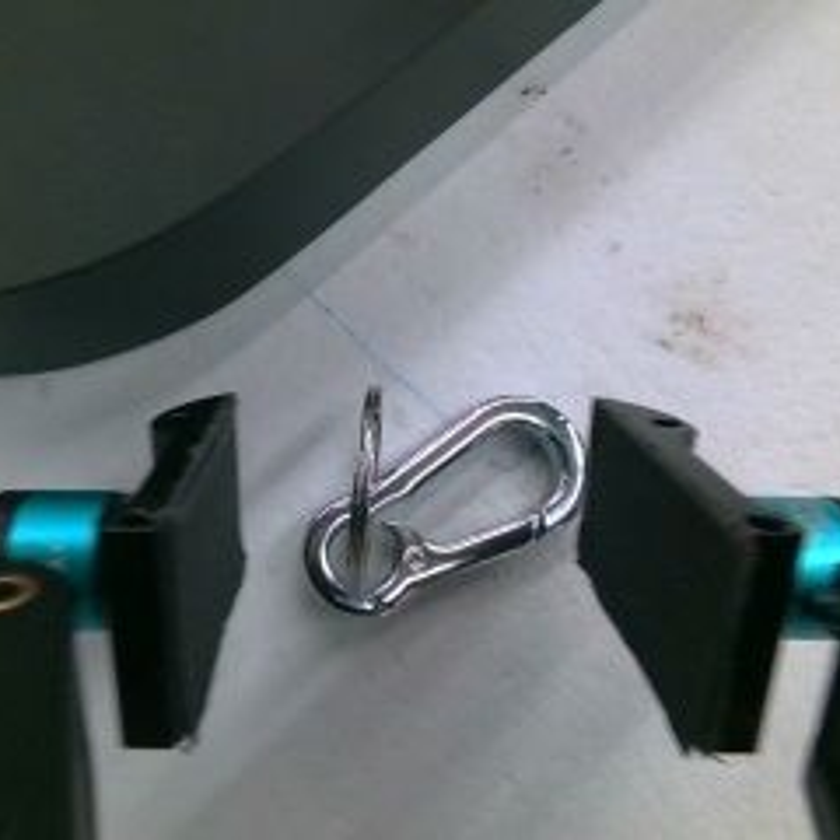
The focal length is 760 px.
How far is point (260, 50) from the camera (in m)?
0.150
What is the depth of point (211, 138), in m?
0.144
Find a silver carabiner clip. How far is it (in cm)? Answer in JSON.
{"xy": [428, 561], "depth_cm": 12.0}
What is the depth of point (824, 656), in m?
0.101
